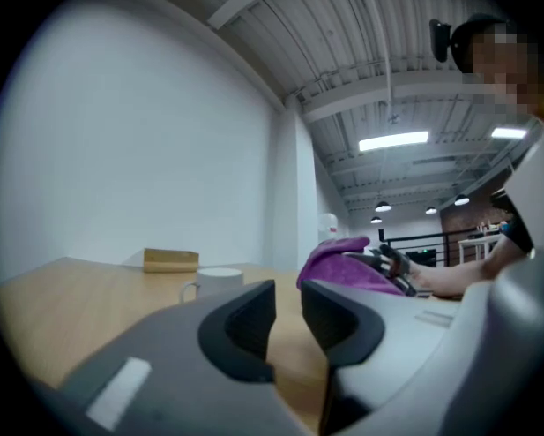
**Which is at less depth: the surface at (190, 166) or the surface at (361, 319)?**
surface at (361, 319)

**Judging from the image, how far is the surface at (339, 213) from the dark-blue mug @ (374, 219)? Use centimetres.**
Not visible.

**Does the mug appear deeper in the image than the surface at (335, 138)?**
Nope.

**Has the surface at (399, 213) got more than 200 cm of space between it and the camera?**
Yep.

